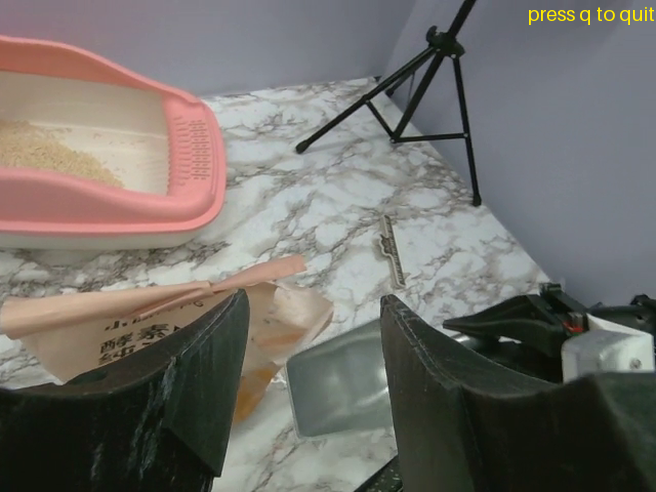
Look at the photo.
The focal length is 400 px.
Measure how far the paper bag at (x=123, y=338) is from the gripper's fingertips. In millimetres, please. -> My estimate: 221 millimetres.
